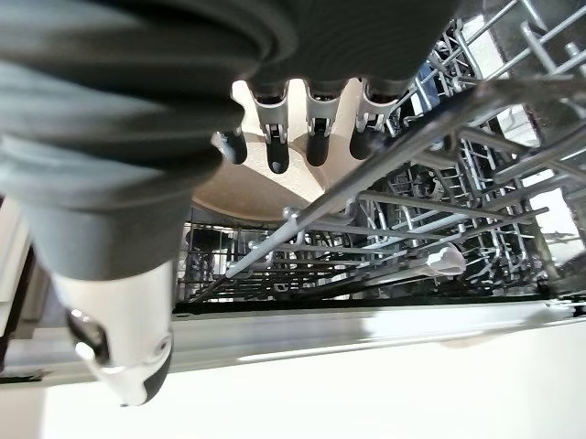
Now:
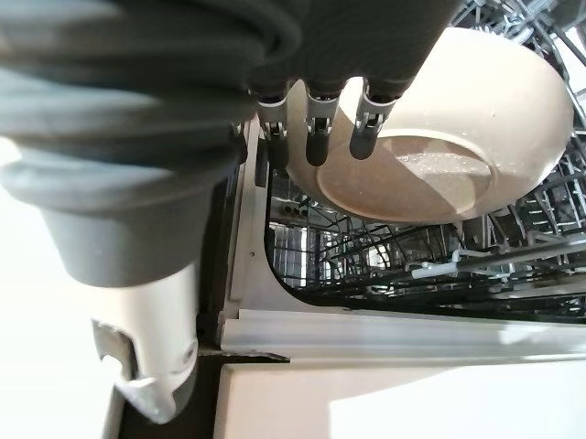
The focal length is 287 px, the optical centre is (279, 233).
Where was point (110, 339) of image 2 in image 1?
on the gripper
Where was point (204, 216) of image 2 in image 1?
on the gripper
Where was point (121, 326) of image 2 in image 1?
on the gripper
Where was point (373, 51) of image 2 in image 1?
on the gripper
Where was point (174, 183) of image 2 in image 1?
on the gripper
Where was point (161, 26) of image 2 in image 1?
on the gripper
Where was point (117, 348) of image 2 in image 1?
on the gripper
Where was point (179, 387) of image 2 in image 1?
on the gripper
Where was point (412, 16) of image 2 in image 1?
on the gripper
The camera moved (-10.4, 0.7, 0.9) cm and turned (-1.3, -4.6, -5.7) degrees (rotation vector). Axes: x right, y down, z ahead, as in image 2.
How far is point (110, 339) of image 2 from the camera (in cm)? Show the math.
Match in image 1: it moves with the camera, so can't triangulate
Depth ≈ 7.0 cm
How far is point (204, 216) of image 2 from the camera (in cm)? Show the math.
Match in image 1: it moves with the camera, so can't triangulate
Depth ≈ 6.6 cm
